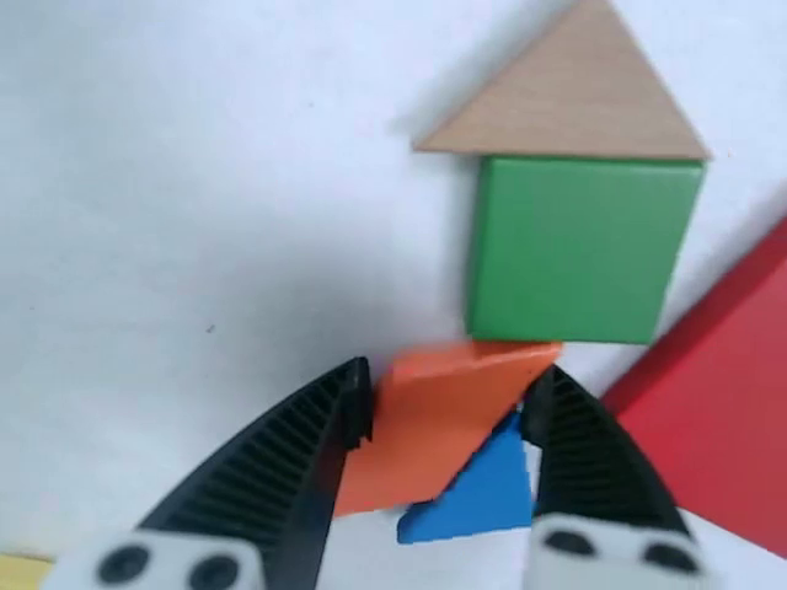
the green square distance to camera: 91mm
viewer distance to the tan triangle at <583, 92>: 81mm
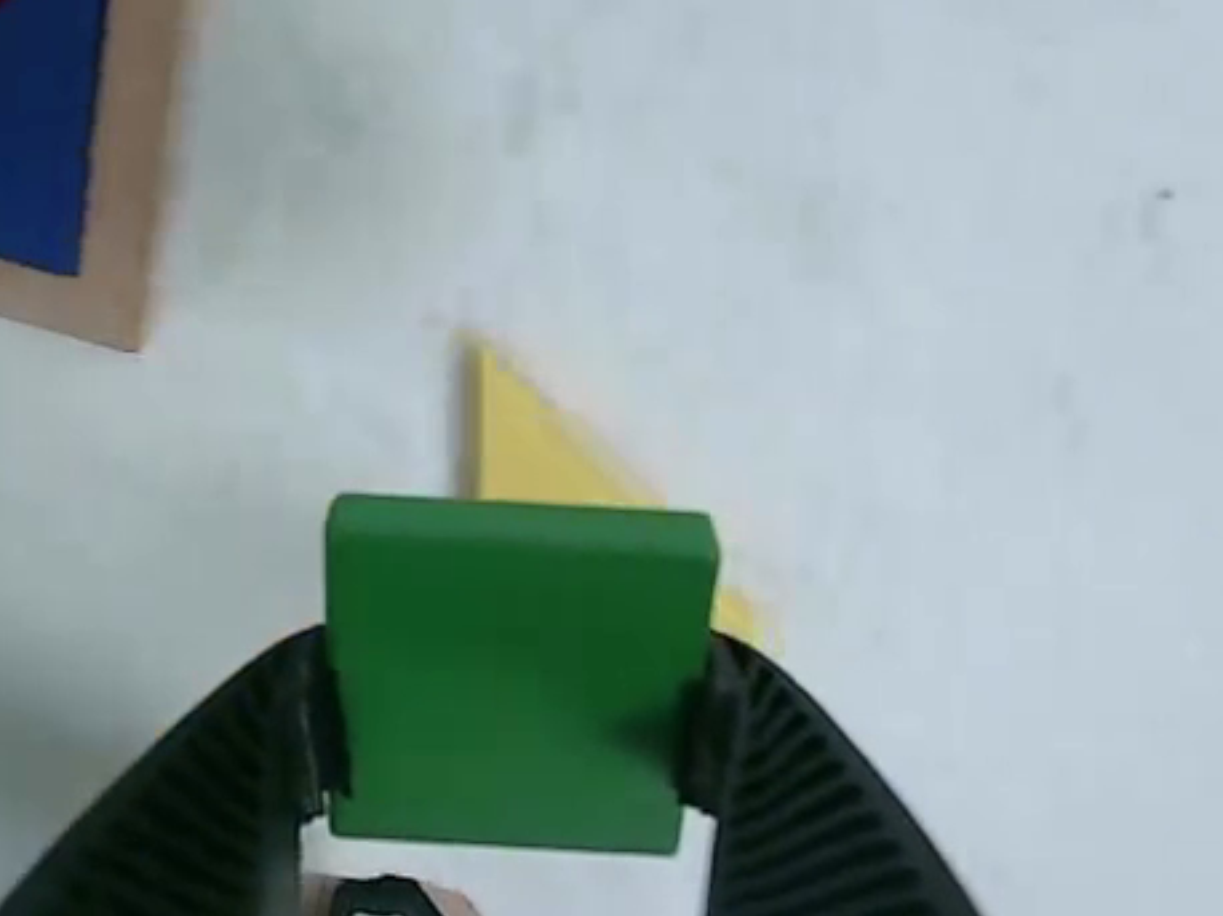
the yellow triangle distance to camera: 191mm
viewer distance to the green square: 122mm
